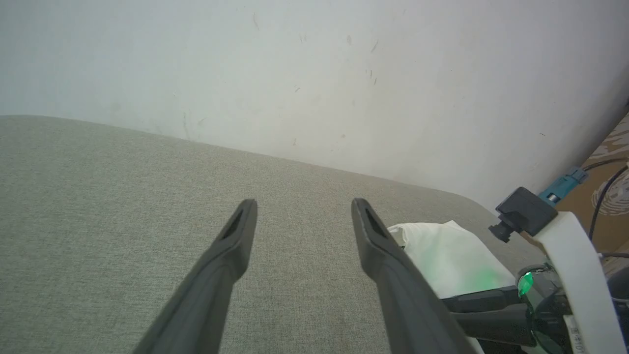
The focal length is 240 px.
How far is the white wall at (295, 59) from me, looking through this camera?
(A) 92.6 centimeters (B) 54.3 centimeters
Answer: (B) 54.3 centimeters
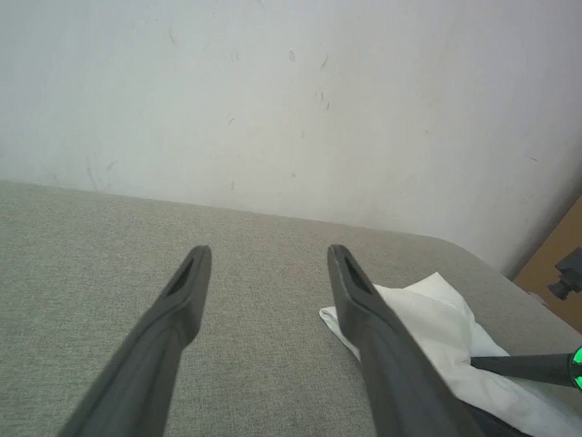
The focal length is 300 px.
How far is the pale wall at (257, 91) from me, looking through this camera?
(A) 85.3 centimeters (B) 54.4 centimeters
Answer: (B) 54.4 centimeters
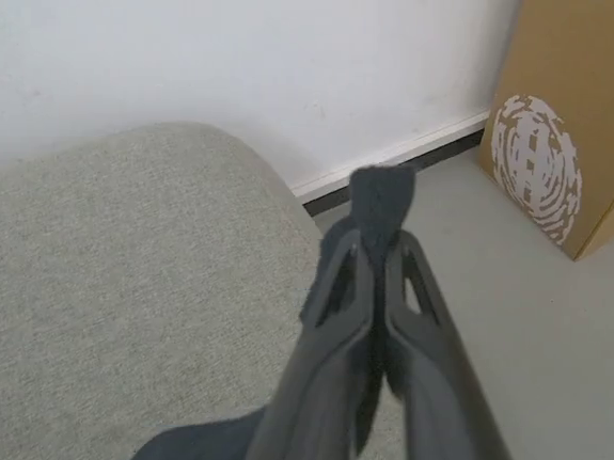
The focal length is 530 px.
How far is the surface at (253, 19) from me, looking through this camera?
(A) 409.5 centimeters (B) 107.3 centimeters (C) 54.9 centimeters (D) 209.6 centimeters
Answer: (C) 54.9 centimeters
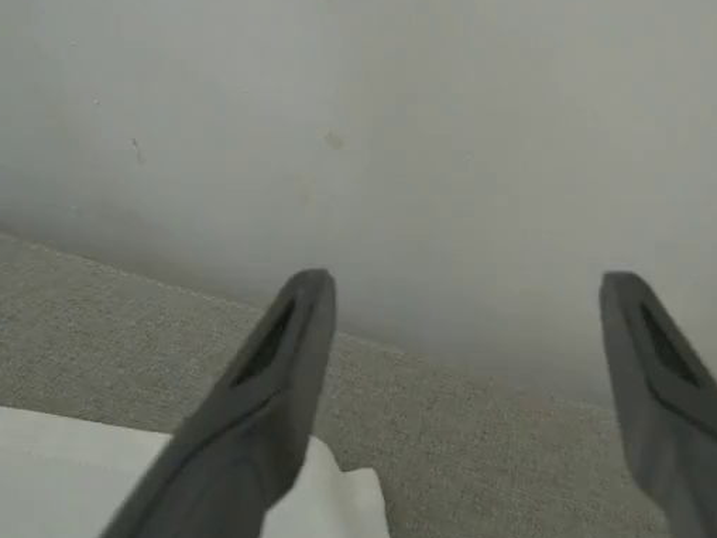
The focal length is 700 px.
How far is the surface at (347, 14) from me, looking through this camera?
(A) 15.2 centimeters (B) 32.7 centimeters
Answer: (B) 32.7 centimeters
